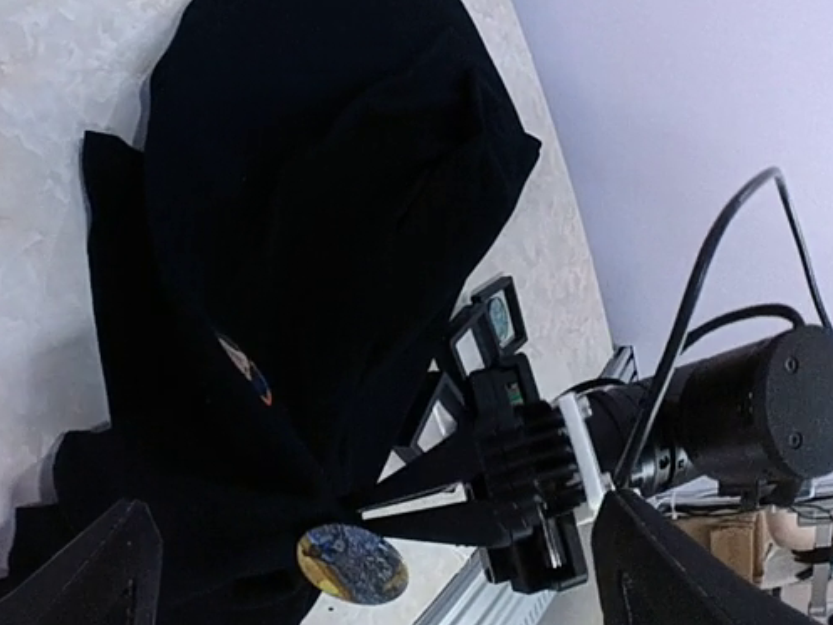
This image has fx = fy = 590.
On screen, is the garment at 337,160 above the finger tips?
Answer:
yes
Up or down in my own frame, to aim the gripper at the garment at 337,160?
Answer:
down
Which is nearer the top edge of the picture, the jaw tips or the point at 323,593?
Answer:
the jaw tips
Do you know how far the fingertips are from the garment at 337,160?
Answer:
32.7 cm
